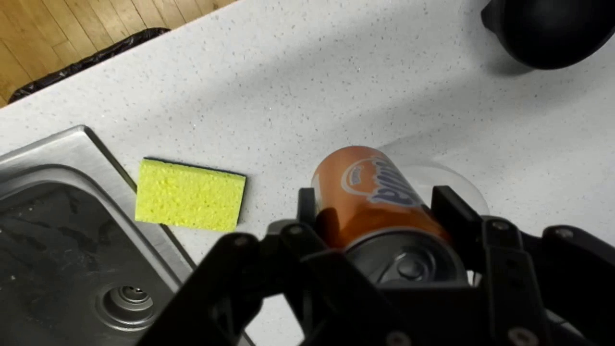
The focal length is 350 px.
From where the picture was taken, the surface at x=569, y=106 is about 16.1 inches away.
From where the picture was taken, the surface at x=471, y=92 is about 15.3 inches away.
From where the picture was taken, the surface at x=268, y=124 is about 14.9 inches away.
From where the picture was taken, the surface at x=106, y=266 is about 16.9 inches away.
